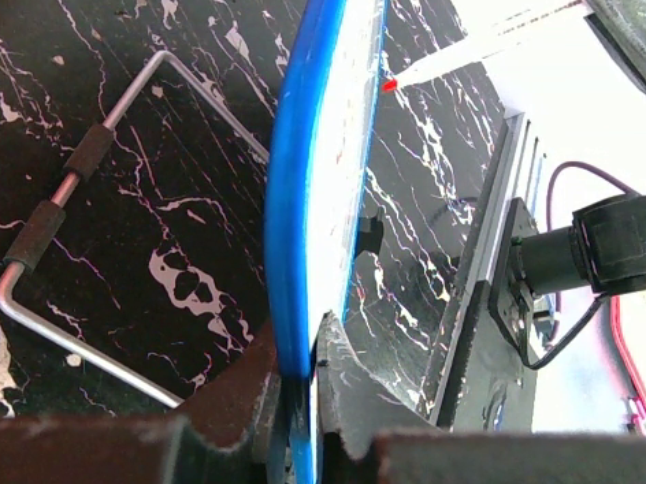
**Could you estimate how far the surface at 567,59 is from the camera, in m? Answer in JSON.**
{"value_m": 0.724}

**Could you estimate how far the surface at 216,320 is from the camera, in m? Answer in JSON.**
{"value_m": 0.251}

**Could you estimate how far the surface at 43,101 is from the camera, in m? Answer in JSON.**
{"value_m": 0.213}

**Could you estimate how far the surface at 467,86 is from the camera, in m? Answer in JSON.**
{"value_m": 0.628}

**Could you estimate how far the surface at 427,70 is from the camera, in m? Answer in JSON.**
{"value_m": 0.209}

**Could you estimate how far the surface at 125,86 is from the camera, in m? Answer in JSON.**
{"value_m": 0.248}

